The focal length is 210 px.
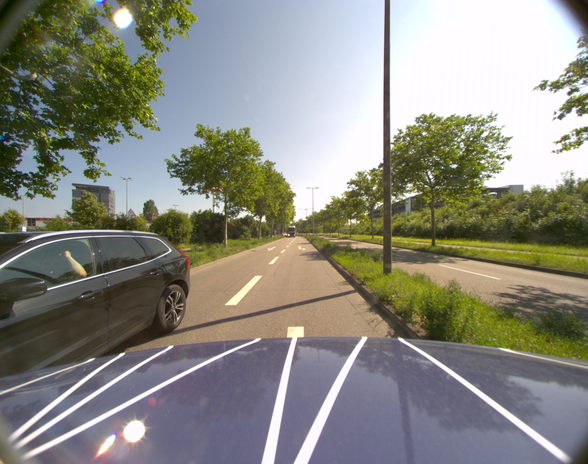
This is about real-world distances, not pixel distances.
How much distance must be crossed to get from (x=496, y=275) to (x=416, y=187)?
1313 cm

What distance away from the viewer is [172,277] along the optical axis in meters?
3.52

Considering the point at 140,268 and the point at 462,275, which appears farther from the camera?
the point at 462,275

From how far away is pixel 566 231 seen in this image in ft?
56.9

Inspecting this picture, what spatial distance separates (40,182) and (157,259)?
538 centimetres

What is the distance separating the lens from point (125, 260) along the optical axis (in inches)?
121

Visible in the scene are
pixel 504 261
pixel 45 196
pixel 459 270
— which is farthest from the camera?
pixel 504 261

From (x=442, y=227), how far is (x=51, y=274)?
38.9m

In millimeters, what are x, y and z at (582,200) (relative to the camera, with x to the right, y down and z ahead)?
(26041, -3048, 18699)

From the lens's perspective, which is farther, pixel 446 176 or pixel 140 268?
pixel 446 176

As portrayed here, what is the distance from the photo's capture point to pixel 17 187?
5.70 m

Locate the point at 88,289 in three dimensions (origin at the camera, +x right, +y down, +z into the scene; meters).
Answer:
(-2.16, 0.58, 2.16)

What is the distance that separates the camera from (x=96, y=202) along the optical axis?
69.2 feet

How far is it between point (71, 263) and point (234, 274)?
6.48m

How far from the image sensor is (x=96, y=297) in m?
2.23

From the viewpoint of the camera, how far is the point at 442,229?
1251 inches

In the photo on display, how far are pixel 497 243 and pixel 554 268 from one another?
55.7ft

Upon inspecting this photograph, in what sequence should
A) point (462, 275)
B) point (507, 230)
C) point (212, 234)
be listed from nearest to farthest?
1. point (462, 275)
2. point (507, 230)
3. point (212, 234)

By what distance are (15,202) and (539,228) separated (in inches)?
1317

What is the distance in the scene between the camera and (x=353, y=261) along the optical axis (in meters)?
9.26

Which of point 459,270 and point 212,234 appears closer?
point 459,270

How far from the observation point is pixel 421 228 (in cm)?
3801

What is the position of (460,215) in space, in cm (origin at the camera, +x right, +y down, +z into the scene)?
(2722, -305, 3405)
